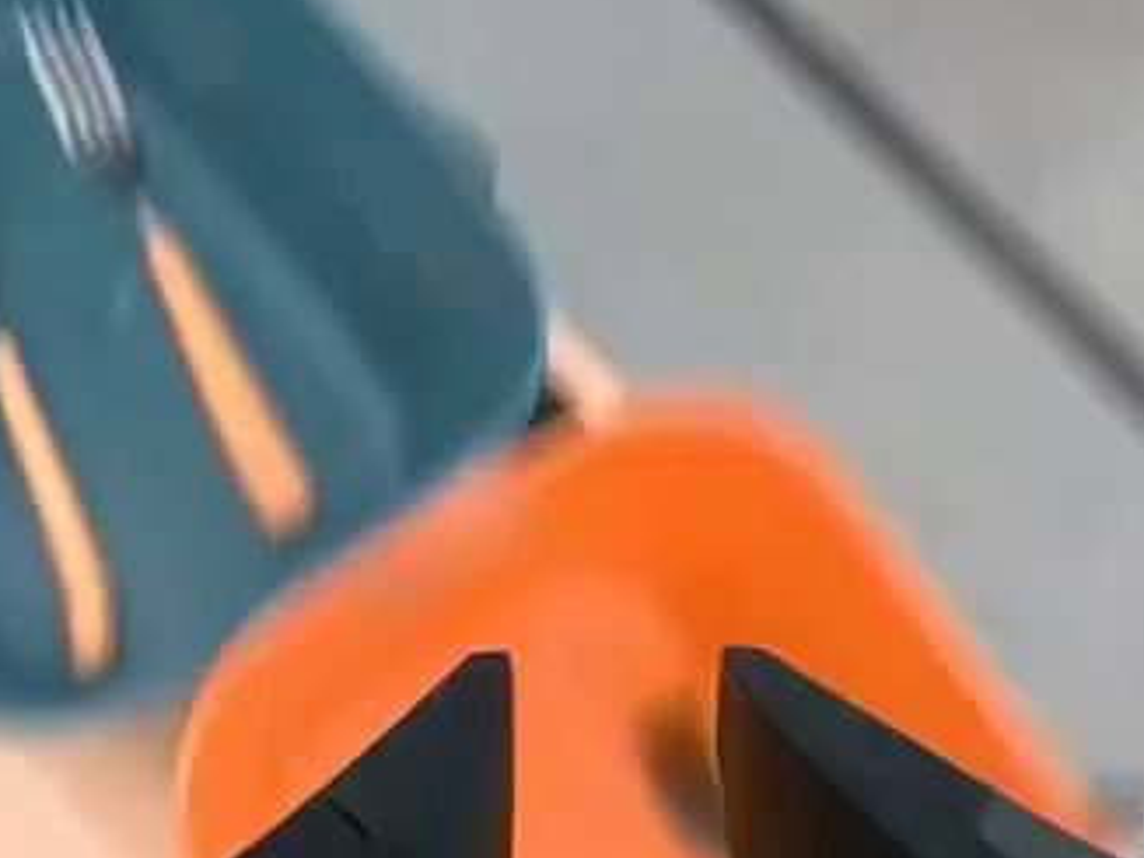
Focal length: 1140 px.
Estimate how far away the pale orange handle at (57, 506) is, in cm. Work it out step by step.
Actual size ≈ 11.7 cm
Opposite edges: (9, 333), (104, 671)
Size in pixels = √((104 - 9)² + (671 - 333)²) = 351 px
Depth = focal length · actual size / size in pixels = 1140 · 11.7 / 351 = 38.0 cm
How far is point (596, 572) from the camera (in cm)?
37.8
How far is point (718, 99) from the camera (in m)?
1.531
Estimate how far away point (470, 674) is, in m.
0.099
